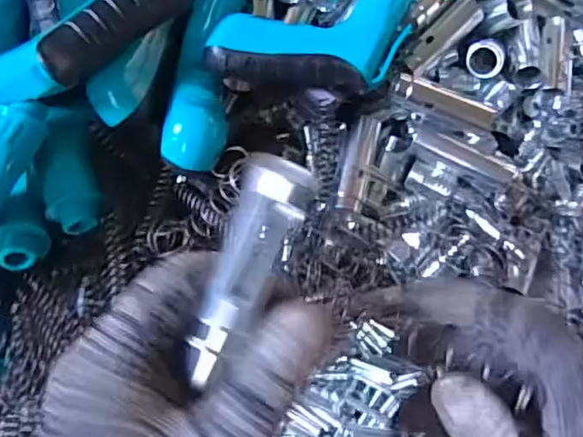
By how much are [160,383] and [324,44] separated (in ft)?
0.808

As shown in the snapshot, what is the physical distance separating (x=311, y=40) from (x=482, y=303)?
0.216 metres

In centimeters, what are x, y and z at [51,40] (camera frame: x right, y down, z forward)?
(-13.1, -9.8, 34.1)

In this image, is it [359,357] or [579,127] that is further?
[579,127]

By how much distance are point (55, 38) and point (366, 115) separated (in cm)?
20.3

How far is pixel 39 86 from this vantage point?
0.344m

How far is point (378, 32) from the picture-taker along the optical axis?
1.263 feet

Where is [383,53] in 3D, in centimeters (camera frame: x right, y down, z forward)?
(6.0, -10.7, 39.4)

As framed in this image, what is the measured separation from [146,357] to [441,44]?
30.6 cm

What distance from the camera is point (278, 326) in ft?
0.705

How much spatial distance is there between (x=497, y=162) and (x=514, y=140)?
0.046 metres

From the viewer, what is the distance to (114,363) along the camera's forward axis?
0.208m

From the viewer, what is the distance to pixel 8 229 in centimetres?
38.0

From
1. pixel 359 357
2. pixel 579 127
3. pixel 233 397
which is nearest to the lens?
pixel 233 397

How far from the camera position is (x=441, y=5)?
414 mm

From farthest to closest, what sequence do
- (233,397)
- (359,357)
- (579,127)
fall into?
(579,127) → (359,357) → (233,397)

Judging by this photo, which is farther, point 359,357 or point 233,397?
point 359,357

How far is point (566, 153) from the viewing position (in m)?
0.434

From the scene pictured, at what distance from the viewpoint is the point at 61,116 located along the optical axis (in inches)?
15.00

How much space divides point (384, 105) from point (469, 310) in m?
0.238

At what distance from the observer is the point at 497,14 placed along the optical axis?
0.420 meters

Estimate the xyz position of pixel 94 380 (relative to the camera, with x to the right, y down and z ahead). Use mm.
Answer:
(-61, 49, 207)
